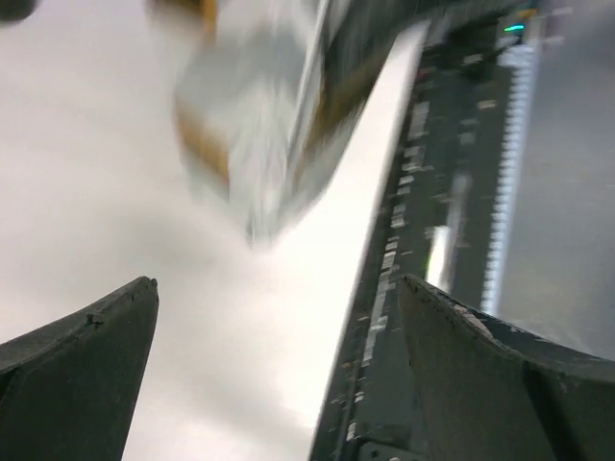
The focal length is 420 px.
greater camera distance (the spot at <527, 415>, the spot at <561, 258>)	The spot at <561, 258>
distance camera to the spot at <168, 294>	37.7 cm
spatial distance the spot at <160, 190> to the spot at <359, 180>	20.3 cm
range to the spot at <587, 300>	47.5 cm
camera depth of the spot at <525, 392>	7.5 cm
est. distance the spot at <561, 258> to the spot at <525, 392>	47.0 cm
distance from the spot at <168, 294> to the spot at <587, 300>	44.8 cm
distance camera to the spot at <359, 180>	44.3 cm
